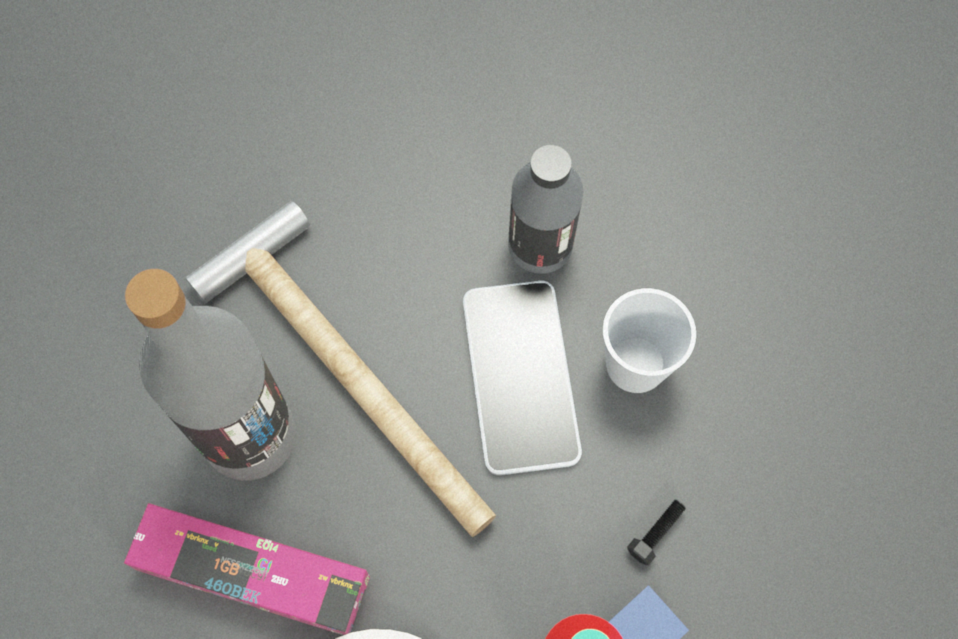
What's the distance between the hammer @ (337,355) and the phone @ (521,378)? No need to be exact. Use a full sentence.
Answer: As the crow flies, the hammer @ (337,355) to the phone @ (521,378) is 15 cm.
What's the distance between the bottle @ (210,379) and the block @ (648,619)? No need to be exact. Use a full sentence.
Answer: As the crow flies, the bottle @ (210,379) to the block @ (648,619) is 36 cm.
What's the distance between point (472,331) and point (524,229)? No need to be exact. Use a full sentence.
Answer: As the crow flies, point (472,331) to point (524,229) is 10 cm.
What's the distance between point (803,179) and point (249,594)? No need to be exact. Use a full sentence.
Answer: As the crow flies, point (803,179) to point (249,594) is 58 cm.
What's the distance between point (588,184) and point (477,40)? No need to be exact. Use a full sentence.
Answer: As the crow flies, point (588,184) to point (477,40) is 18 cm.
